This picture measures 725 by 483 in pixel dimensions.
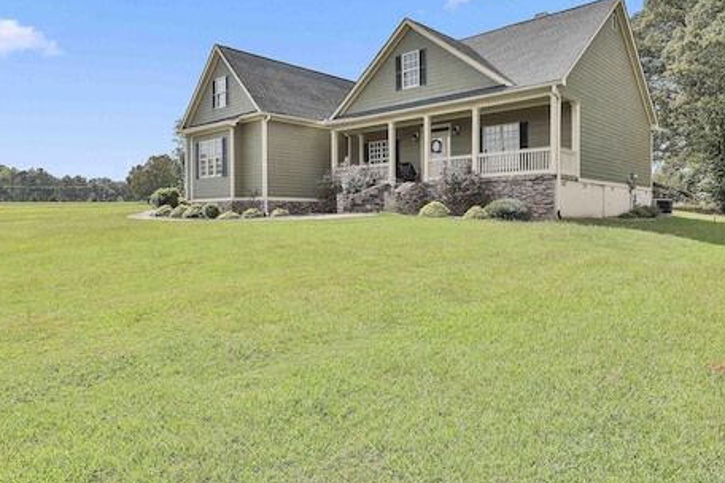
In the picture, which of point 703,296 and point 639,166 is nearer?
point 703,296

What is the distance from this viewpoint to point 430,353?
4.38 meters

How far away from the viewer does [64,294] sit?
6.74 m

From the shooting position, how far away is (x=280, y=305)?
593cm

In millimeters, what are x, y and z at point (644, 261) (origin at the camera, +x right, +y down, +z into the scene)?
(5004, 335, 8355)

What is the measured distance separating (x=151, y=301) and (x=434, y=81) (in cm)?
1504

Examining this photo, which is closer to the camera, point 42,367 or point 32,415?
point 32,415

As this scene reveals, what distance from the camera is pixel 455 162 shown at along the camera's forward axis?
17.2 meters

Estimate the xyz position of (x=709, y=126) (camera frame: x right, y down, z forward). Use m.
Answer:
(18.16, -6.07, 24.30)

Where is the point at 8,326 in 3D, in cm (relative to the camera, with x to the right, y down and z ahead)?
(-397, 94, 537)

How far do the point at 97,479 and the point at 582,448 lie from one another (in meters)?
2.80

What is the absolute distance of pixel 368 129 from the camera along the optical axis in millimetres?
21230

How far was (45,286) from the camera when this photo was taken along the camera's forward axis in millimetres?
7235

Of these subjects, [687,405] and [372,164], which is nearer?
[687,405]

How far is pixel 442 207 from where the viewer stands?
15.6 m

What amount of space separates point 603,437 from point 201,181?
23292mm

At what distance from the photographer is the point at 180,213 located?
836 inches

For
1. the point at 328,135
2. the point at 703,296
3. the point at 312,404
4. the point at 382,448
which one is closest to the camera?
the point at 382,448

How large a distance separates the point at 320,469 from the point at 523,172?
569 inches

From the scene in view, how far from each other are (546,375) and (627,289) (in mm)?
3386

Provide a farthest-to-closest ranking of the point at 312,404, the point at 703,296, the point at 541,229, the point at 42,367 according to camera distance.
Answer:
the point at 541,229 > the point at 703,296 > the point at 42,367 > the point at 312,404

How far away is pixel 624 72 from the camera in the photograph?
19132 millimetres

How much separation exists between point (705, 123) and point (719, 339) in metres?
25.2
